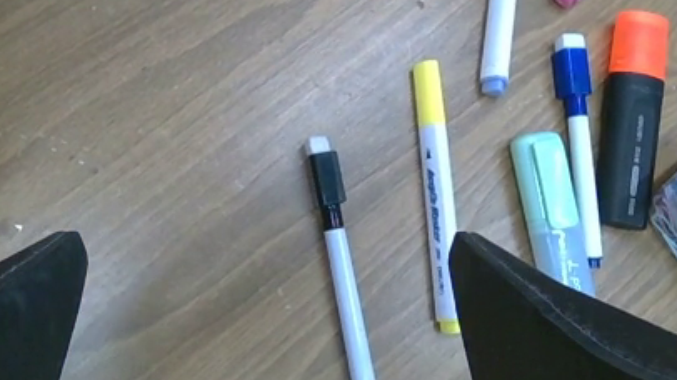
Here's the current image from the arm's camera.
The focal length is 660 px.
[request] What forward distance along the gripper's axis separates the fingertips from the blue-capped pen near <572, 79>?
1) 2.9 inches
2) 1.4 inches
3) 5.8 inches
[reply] 3) 5.8 inches
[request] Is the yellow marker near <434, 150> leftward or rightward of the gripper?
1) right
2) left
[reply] 1) right
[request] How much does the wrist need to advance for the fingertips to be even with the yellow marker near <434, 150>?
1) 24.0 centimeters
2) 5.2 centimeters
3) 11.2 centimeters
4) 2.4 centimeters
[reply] 3) 11.2 centimeters
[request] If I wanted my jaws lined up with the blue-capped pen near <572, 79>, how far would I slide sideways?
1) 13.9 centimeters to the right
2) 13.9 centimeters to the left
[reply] 1) 13.9 centimeters to the right
